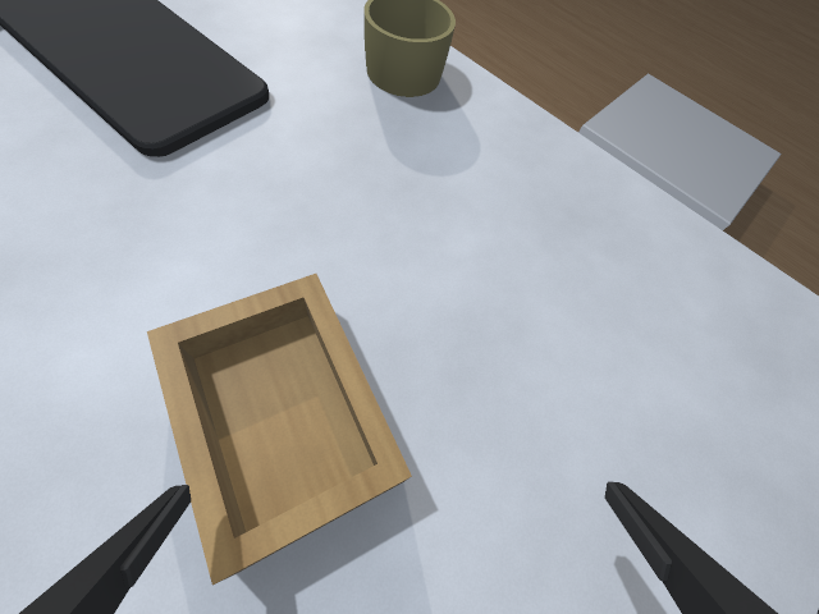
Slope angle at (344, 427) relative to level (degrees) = 0
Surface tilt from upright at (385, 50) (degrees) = 3
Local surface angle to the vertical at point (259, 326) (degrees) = 1
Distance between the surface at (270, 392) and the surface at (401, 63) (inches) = 8
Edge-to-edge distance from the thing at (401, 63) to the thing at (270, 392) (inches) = 6
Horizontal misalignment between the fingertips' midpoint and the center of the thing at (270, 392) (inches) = 2
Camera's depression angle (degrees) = 62
